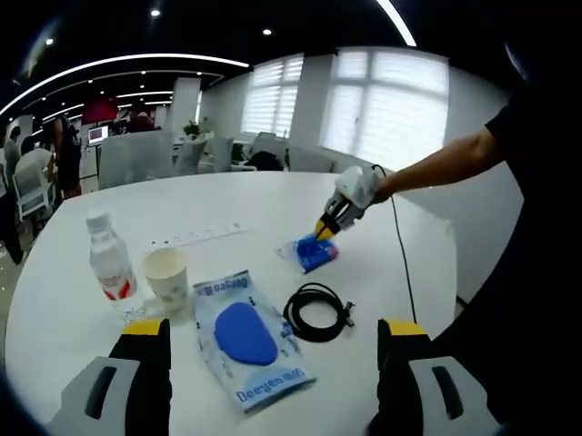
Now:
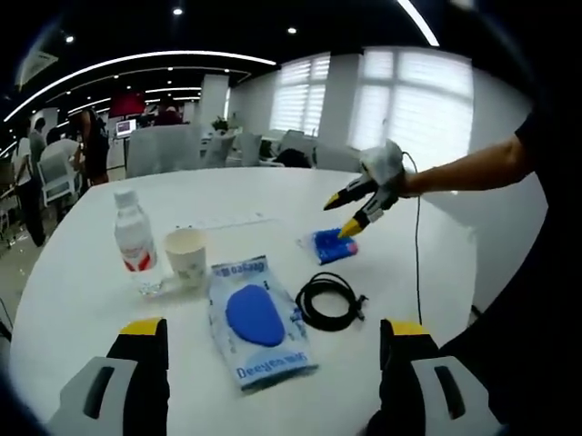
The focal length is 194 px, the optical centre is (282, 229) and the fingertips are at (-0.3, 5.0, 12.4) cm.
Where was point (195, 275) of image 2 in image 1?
[178, 297]
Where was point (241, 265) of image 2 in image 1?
[224, 282]
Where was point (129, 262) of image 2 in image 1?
[109, 291]
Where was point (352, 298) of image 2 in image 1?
[340, 306]
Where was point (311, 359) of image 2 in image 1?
[309, 373]
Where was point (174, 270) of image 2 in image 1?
[155, 293]
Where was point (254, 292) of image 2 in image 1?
[240, 309]
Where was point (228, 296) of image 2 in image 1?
[215, 317]
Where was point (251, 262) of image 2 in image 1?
[234, 279]
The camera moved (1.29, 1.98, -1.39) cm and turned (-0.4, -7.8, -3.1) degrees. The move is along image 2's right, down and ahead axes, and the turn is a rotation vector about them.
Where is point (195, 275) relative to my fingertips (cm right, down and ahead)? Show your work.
Match in image 1: (178, 297)
Lens distortion: too large to triangulate
Estimated depth ~ 27.8 cm
Right of the camera ~ -13.7 cm
Down from the camera ~ 7.3 cm
From the fingertips = (right, down, depth) - fingertips = (-13.7, 7.3, 27.8) - (-0.3, 5.0, 12.4) = (-13.4, 2.3, 15.4) cm
Between the fingers? no
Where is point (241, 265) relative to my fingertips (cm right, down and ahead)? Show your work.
Match in image 1: (224, 282)
Lens distortion: too large to triangulate
Estimated depth ~ 34.2 cm
Right of the camera ~ -7.5 cm
Down from the camera ~ 6.5 cm
From the fingertips = (right, down, depth) - fingertips = (-7.5, 6.5, 34.2) - (-0.3, 5.0, 12.4) = (-7.2, 1.5, 21.8) cm
Between the fingers? no
